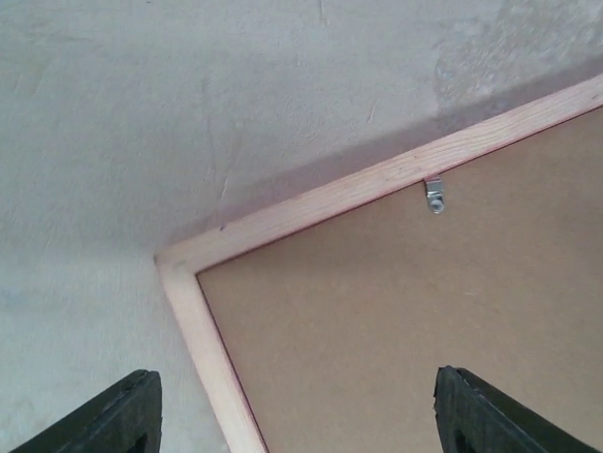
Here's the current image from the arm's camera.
(1) aligned with the metal clip seen at (x=434, y=183) within 3 cm? Yes or no?
Solution: no
(2) Compared with the jaws, is the brown backing board seen at (x=340, y=318) on the left or the right?
Solution: right
(3) Is the brown backing board seen at (x=340, y=318) beyond where the jaws end up after a 5 cm advance along their pointing direction? Yes or no?
Solution: yes
(4) how far till the fingertips are even with the metal clip seen at (x=434, y=183)
Answer in cm. Just the number.
Solution: 12.2
